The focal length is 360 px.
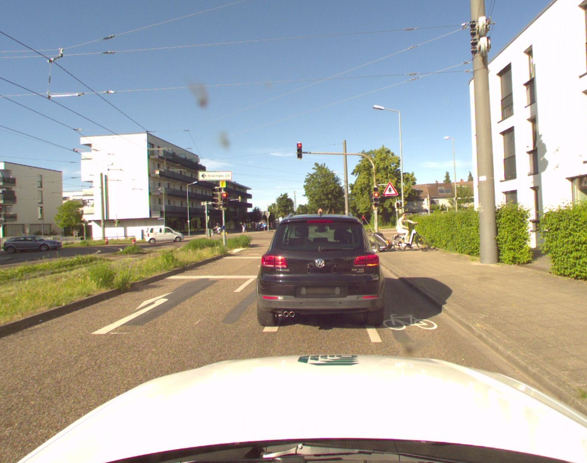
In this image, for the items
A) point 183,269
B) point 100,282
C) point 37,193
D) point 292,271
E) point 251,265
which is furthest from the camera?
point 37,193

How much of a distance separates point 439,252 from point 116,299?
11.5 metres

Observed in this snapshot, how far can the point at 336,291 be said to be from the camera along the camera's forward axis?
15.7 feet

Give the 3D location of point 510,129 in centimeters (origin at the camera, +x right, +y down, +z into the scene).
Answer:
(1016, -469, 1600)

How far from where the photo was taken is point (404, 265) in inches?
437

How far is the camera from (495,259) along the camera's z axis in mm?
10189

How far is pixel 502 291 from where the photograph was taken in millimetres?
6548

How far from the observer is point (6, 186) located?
63563mm

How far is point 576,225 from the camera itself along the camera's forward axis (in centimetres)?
699

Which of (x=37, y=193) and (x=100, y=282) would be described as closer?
(x=100, y=282)

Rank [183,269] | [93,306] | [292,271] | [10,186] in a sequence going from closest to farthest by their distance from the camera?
1. [292,271]
2. [93,306]
3. [183,269]
4. [10,186]

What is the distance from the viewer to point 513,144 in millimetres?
15847

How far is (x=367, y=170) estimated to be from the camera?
49.8 metres

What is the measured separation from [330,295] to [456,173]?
96.4 ft

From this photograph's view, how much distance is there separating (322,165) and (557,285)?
6427 cm

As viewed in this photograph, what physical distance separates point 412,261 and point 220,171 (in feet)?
39.5

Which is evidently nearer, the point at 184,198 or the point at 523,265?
the point at 523,265

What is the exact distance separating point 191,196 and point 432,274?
6595 centimetres

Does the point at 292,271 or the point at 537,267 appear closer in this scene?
the point at 292,271

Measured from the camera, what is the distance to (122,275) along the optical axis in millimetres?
9309

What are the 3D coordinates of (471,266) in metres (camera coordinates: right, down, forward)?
(5.02, 0.97, 9.86)

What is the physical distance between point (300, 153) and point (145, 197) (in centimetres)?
4563

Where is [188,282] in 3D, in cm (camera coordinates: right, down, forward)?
(-261, 127, 955)
